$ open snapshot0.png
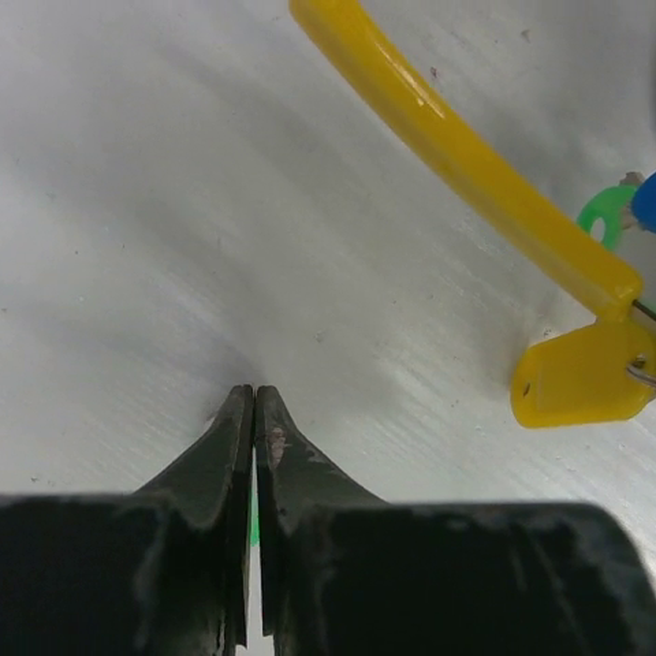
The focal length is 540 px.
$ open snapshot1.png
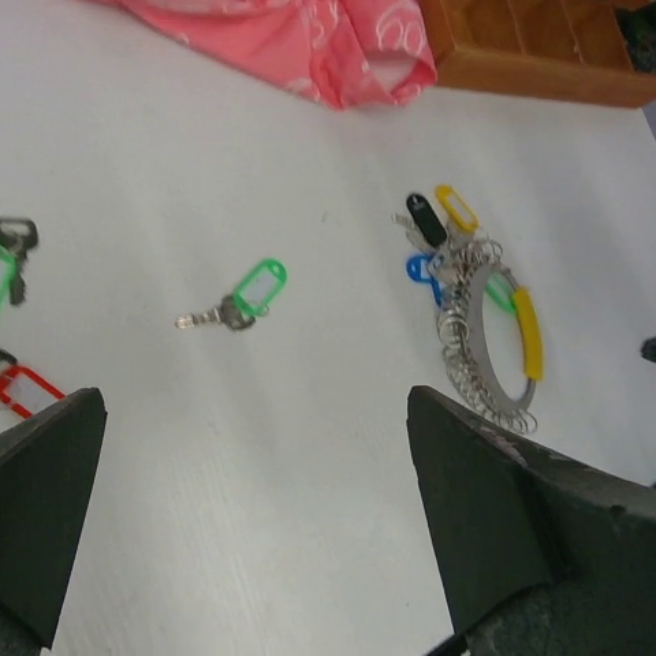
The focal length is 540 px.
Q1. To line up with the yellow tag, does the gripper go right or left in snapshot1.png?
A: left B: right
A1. B

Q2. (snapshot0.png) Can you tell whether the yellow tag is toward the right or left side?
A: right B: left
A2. A

